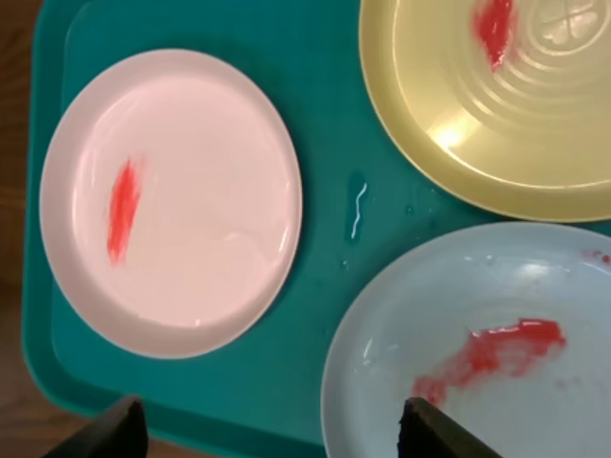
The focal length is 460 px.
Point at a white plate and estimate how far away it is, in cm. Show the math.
Location: (189, 185)
Opposite edges: (171, 50), (171, 358)
Size in the image = 358 - 50 = 308 px
True size ~ 18.9 cm
Distance from the camera = focal length * true size / size in the image = 460 * 18.9 / 308 = 28.2 cm
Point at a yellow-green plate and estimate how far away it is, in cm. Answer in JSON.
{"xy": [587, 114], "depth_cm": 21.5}
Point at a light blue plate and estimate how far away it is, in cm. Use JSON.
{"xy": [573, 410], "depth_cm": 21.5}
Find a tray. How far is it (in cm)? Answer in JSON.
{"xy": [311, 291], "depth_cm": 27.1}
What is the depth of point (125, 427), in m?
0.08
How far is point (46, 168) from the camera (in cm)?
31.2
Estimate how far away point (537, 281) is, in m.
0.22
